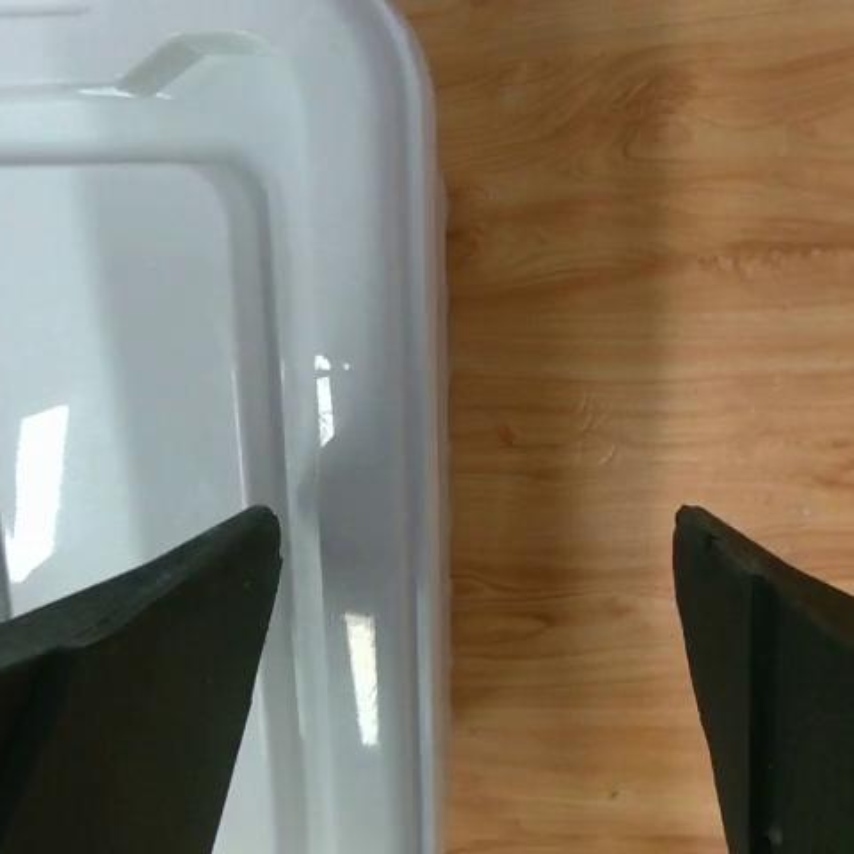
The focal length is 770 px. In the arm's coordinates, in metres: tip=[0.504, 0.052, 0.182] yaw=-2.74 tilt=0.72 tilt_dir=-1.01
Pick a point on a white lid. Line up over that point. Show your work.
White lid: at (137, 169)
Spot straight below the gripper: (548, 410)
Error right in the picture ≈ -0.062 m
Error up in the picture ≈ 0.067 m
Picture right, in the arm's axes = (cos(yaw), sin(yaw)) = (cos(-2.74), sin(-2.74)) = (-0.920, -0.391)
Picture up, in the arm's axes = (-sin(yaw), cos(yaw)) = (0.391, -0.920)
Move = error right × picture right + error up × picture up = -0.062 × (-0.920, -0.391) + 0.067 × (0.391, -0.920) = (0.083, -0.037) m
Target = tip + move = (0.504, 0.052) + (0.083, -0.037) = (0.587, 0.015) m
Length of the move = √(0.083² + (-0.037)²) = 0.091 m
Lined up already (within 0.02 m)? 0.091 ≥ 0.02, so no
